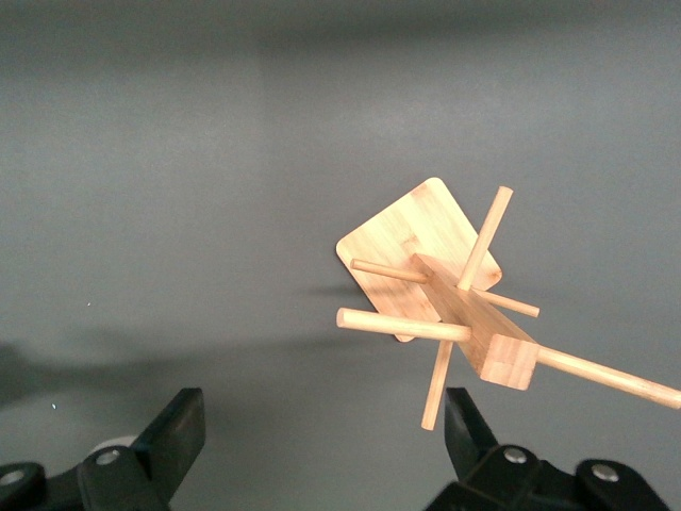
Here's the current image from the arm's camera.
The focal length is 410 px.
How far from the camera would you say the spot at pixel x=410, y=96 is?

approximately 51.1cm

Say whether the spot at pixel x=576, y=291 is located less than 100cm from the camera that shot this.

yes

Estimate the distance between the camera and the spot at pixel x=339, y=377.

approximately 55.8cm

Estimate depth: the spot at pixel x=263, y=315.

approximately 55.2cm

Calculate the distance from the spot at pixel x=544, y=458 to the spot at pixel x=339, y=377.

approximately 30.3cm

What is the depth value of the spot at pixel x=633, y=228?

approximately 52.0cm

